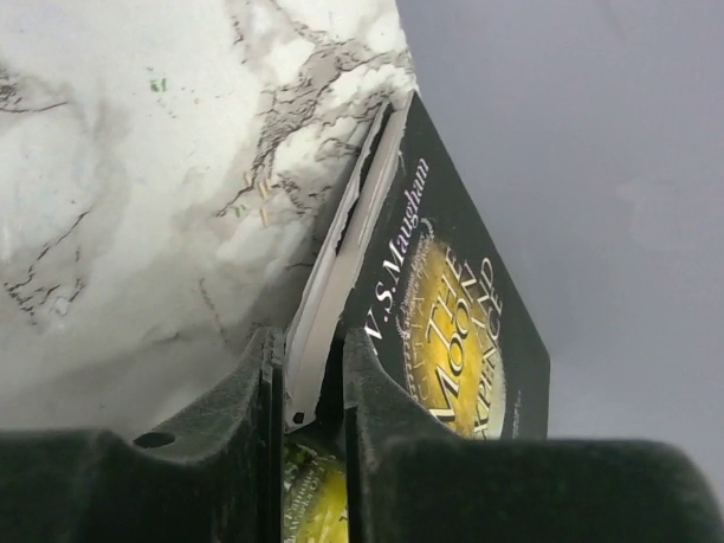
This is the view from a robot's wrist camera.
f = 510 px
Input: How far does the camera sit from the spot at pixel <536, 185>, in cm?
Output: about 28.1 centimeters
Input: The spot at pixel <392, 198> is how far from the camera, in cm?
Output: about 18.2 centimeters
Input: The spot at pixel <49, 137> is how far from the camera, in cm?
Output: about 12.1 centimeters
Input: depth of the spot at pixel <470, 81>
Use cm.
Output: about 26.9 centimeters
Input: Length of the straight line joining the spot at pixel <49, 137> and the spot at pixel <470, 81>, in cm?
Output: about 20.9 centimeters
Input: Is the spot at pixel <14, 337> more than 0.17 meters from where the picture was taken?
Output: no
